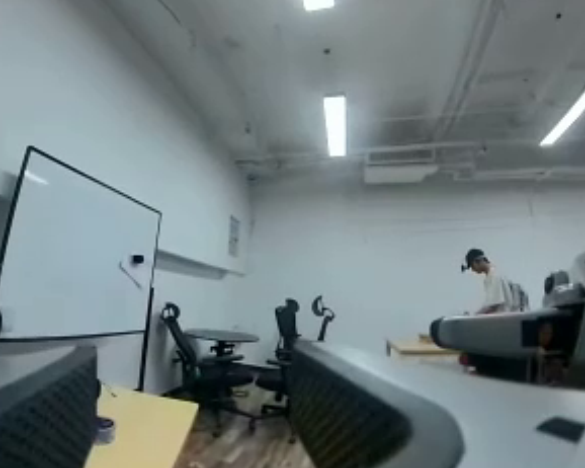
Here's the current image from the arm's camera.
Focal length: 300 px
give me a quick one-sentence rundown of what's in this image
A wide view of a white-walled office or lab with a whiteboard on the left, black mesh chairs around a round table, a person in a dark cap on the right, and large grey and black equipment parts close to the camera.
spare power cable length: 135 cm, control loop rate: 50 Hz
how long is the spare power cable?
135 cm
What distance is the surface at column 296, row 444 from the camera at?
2.12 meters.
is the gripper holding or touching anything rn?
No held object is visible in this view.
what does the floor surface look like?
It has a brown wood-plank look.
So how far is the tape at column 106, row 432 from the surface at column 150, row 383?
2.01 meters.
